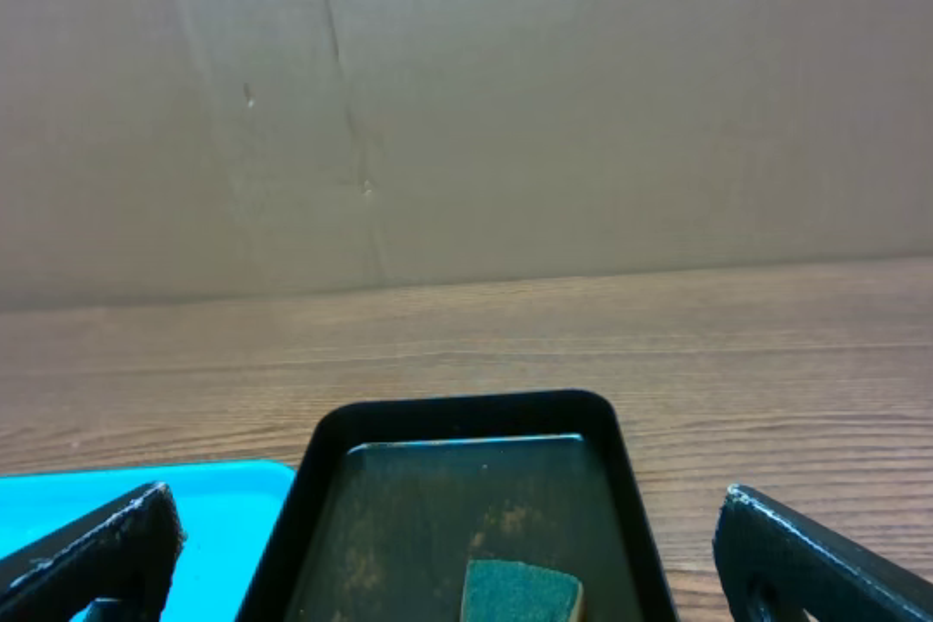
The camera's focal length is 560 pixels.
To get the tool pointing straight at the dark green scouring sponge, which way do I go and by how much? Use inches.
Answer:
1.2 inches right, 5.8 inches down
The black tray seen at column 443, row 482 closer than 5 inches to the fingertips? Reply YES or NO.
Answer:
NO
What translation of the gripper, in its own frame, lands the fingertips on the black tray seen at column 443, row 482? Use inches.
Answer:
0.1 inches left, 6.9 inches down, 8.0 inches forward
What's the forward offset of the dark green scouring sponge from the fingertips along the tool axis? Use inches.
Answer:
4.0 inches
